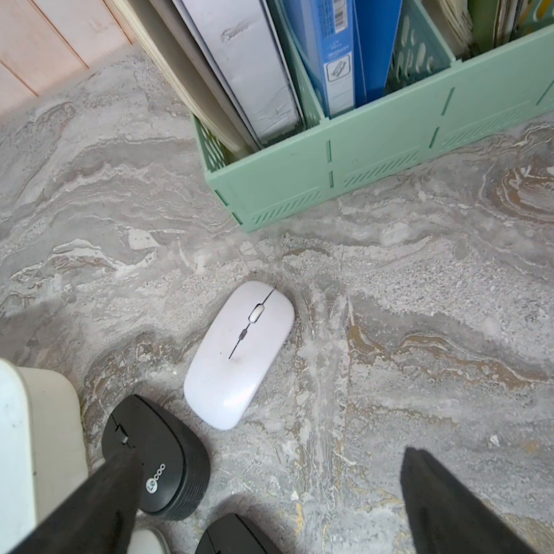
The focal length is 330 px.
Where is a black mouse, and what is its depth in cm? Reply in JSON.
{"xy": [143, 427], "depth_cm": 25.7}
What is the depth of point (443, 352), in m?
0.24
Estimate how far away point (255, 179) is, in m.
0.23
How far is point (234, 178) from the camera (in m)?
0.22
